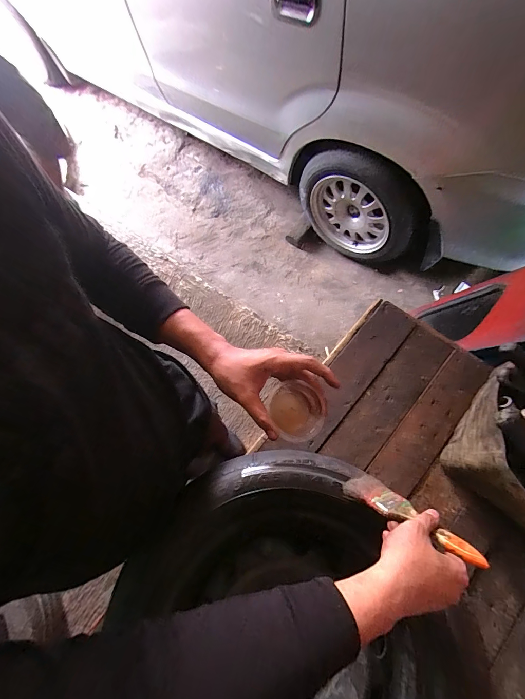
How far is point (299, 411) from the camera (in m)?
0.380
